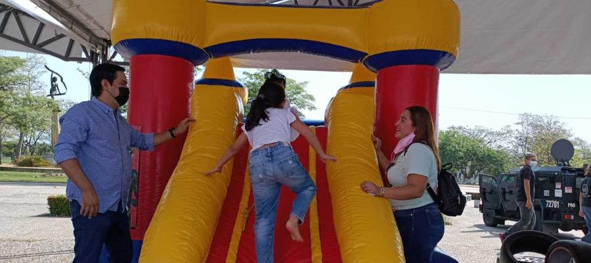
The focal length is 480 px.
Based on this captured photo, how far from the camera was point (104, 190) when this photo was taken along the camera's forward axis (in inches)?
86.9

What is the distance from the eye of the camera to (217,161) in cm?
300

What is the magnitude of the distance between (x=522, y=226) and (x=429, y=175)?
14.8 ft

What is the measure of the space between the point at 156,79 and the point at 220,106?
57 cm

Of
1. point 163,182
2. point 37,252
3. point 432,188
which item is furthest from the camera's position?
point 37,252

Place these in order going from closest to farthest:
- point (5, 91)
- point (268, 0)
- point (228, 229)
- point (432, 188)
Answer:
point (432, 188) → point (228, 229) → point (268, 0) → point (5, 91)

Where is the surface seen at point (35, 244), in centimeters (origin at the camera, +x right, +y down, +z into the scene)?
(-327, 142, 601)

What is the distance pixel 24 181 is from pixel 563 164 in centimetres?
1760

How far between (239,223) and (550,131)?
41.2m

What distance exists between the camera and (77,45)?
8055mm

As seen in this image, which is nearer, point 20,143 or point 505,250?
point 505,250

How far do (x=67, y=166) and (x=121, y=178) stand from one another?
30 centimetres

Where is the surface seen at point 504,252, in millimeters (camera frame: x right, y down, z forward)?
(1775, 1022, 4059)

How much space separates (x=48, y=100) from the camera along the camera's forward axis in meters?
27.0

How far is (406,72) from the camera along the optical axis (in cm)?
364

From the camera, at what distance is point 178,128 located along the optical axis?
3.07 metres

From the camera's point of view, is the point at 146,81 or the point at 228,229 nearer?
the point at 228,229

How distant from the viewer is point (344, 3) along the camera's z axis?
700cm

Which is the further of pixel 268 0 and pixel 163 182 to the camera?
pixel 268 0

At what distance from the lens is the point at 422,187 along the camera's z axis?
7.23ft

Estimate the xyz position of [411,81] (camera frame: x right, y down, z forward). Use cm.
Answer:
(88, -38, 362)

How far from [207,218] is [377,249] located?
0.93m

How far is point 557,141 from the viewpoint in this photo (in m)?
7.93
